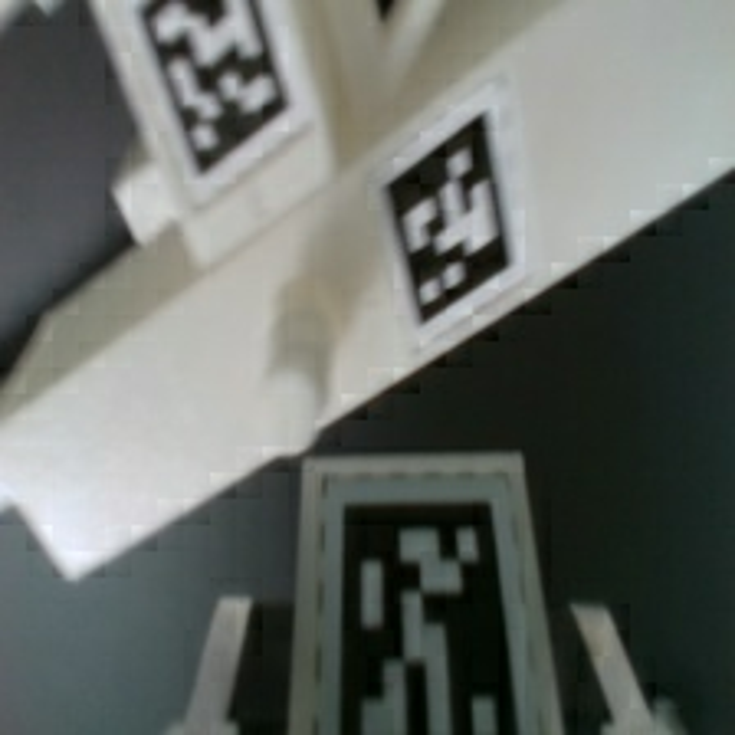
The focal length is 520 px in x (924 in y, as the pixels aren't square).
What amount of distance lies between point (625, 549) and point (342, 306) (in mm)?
225

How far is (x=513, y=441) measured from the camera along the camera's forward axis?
0.816ft

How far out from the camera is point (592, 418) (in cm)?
24.4

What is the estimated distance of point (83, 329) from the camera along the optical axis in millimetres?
121

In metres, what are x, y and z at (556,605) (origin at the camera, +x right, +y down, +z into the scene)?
(0.102, 0.076, 0.288)

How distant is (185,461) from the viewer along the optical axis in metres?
0.119

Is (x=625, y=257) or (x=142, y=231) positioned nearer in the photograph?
(x=142, y=231)

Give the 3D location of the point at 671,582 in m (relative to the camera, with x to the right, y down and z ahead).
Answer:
(0.161, 0.067, 0.281)

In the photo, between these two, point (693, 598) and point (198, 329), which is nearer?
point (198, 329)

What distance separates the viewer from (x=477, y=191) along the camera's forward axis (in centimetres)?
9.9

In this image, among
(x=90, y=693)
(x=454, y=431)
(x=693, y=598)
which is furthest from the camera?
(x=90, y=693)

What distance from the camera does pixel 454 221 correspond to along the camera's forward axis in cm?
10.1

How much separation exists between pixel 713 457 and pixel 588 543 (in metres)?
0.062

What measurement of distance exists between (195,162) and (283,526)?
18.8 centimetres

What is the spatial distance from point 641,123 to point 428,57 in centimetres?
3.9

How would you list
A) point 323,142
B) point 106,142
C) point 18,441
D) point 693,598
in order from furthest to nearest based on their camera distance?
point 693,598, point 106,142, point 18,441, point 323,142

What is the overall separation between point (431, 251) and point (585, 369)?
0.512 ft

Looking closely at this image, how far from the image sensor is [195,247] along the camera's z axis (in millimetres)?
103

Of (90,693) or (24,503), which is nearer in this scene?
(24,503)

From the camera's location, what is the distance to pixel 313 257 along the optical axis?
0.103m

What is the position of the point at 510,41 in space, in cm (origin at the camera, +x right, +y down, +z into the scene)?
(2.4, -3.1, 9.1)

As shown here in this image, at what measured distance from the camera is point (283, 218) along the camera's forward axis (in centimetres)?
10.1

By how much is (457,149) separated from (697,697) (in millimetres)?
316
